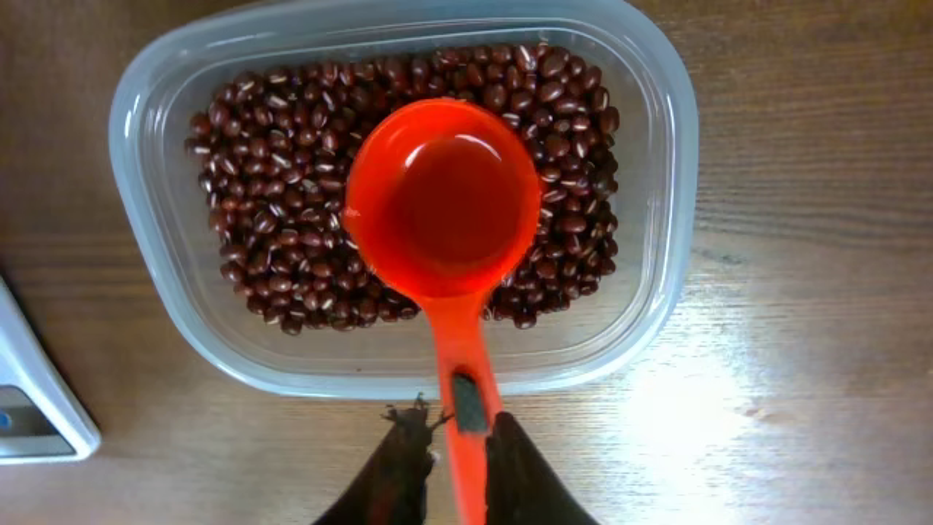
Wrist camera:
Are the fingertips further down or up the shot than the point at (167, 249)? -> down
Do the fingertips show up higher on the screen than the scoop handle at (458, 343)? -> no
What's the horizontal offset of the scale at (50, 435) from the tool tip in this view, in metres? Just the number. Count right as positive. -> -0.228
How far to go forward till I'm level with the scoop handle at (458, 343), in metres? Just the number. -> 0.048
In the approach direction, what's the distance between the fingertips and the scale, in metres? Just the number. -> 0.122
